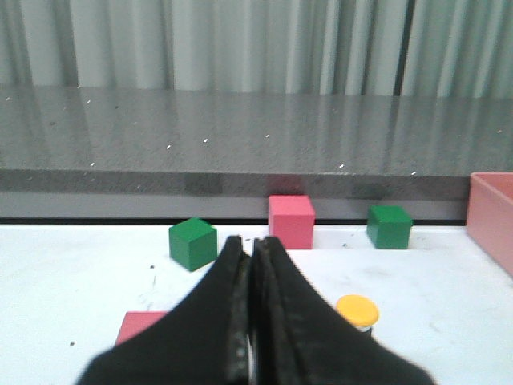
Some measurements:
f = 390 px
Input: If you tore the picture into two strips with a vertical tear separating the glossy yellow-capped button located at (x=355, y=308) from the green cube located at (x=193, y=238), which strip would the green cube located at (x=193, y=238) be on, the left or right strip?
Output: left
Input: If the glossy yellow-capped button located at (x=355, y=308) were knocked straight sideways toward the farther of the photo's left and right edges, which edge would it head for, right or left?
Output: left
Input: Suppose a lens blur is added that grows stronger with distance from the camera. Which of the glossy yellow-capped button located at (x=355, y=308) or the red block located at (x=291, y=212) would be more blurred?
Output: the red block
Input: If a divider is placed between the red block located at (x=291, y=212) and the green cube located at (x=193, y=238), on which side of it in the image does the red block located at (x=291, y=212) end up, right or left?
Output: right
